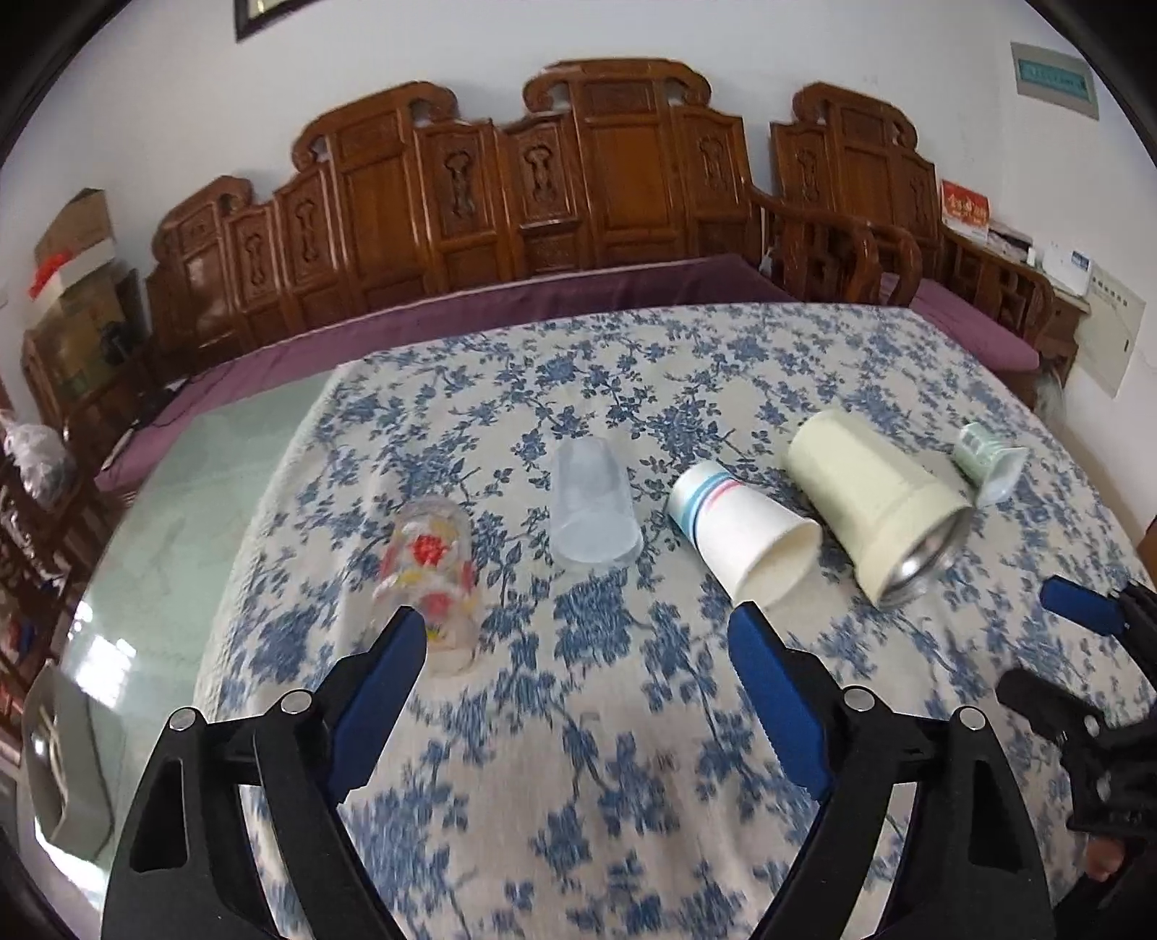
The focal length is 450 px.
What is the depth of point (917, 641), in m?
0.220
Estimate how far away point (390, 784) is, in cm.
19.8
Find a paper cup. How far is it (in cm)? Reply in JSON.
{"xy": [753, 543], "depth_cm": 22.4}
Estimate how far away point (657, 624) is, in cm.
26.3
